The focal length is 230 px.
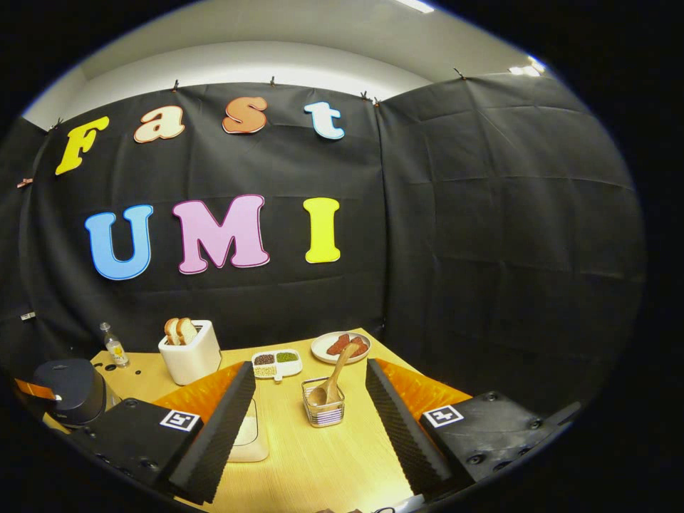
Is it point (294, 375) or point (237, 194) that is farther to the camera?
point (237, 194)

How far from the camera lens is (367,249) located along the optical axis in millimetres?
1134

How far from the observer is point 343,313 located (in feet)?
3.494

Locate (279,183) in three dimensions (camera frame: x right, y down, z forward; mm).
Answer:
(-254, -353, 901)

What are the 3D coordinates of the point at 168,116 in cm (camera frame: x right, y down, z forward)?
(-72.1, -72.5, 59.8)

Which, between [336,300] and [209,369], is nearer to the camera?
[209,369]

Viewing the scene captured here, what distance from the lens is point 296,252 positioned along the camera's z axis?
0.941 m

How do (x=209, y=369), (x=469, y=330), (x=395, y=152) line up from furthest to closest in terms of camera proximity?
(x=395, y=152) → (x=469, y=330) → (x=209, y=369)

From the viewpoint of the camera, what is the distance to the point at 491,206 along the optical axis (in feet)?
2.639

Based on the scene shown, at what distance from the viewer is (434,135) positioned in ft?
3.204

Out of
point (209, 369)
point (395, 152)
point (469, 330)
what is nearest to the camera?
point (209, 369)

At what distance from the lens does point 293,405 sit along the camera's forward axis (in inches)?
17.14

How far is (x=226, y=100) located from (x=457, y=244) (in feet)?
4.261

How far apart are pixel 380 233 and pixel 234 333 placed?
34.83 inches

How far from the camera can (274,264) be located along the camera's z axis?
0.890 metres

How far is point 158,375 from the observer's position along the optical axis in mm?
449

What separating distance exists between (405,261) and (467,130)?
84.2cm

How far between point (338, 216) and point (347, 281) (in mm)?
344

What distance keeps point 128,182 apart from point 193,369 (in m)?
0.814

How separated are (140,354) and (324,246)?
0.955m

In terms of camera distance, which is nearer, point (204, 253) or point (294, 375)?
point (294, 375)

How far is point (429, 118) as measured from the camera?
38.49 inches

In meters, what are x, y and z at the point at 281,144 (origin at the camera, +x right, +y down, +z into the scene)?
(-0.255, -0.581, 0.902)
